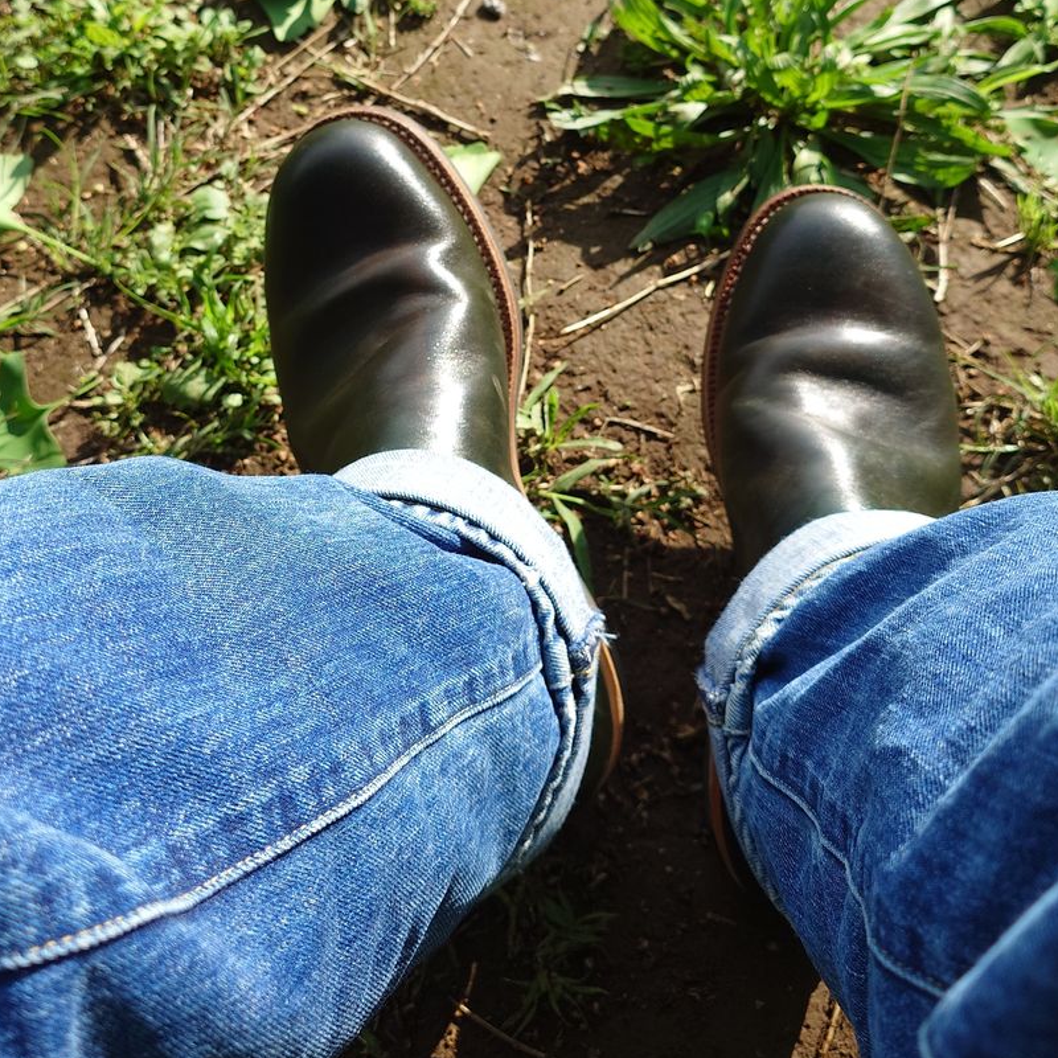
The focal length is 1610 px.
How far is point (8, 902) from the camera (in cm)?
36.7
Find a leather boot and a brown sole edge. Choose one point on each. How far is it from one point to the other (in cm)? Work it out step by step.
Leather boot: pixel (398, 318), depth ≈ 63.0 cm
Brown sole edge: pixel (511, 349), depth ≈ 64.0 cm
Gap across the image ≈ 4.6 cm
Depth gap = 64.0 − 63.0 = 1.0 cm
Total distance = √(gap across the image² + depth gap²) = √(4.6² + 1.0²) = 4.7 cm
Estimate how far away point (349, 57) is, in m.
0.679
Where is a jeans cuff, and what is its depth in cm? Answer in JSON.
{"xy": [541, 579], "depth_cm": 52.3}
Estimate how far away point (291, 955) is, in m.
0.415
